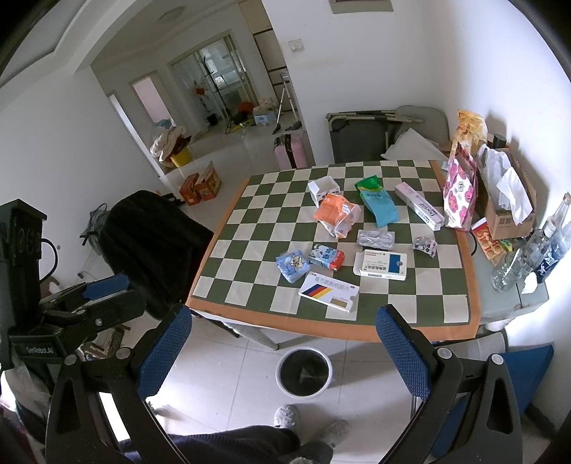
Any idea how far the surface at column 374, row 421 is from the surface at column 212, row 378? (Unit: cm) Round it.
Taking depth into account, the surface at column 374, row 421 and the surface at column 212, row 378 are 99 cm apart.
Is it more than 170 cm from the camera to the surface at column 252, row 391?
no
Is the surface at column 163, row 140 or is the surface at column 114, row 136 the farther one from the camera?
Of the surface at column 163, row 140 and the surface at column 114, row 136, the one farther from the camera is the surface at column 163, row 140.
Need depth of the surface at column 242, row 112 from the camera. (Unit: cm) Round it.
The surface at column 242, row 112 lies at roughly 364 cm from the camera.
